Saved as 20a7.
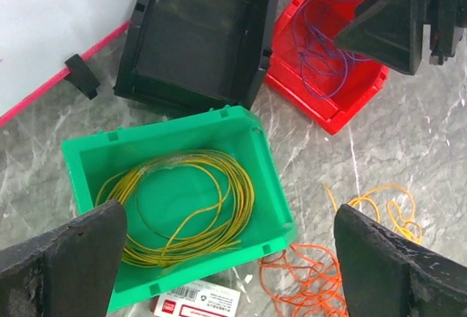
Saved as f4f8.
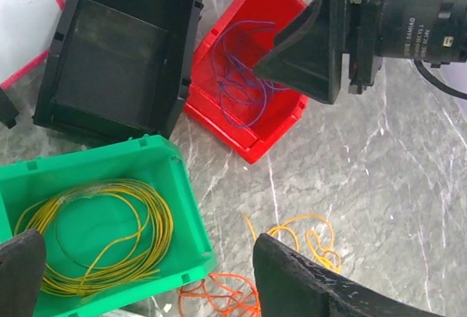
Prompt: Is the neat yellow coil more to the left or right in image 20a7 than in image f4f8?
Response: Right

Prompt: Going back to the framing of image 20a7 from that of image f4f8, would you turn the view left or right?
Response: Left

